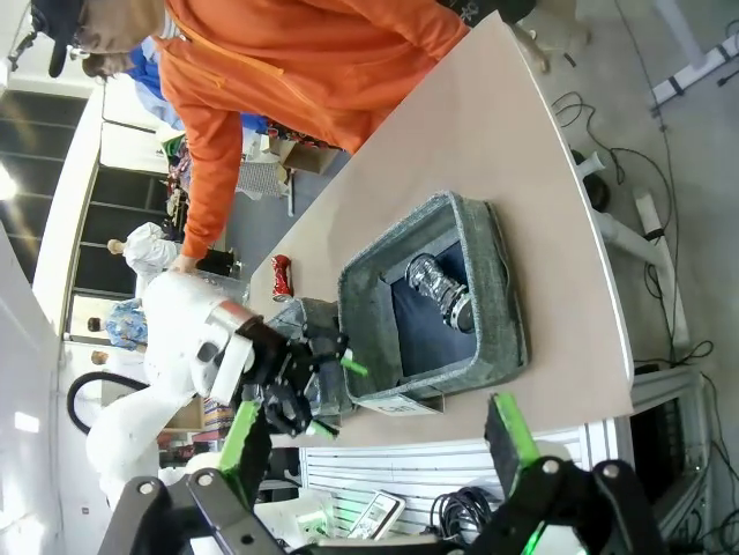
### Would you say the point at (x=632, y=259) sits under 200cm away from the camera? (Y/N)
Y.

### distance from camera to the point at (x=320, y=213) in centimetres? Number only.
99.3

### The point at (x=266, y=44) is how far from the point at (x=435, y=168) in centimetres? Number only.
36.9

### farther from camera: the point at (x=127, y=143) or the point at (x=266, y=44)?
point at (x=127, y=143)

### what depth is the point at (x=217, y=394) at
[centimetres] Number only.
43.0

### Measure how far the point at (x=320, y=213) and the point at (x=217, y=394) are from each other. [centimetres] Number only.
63.9

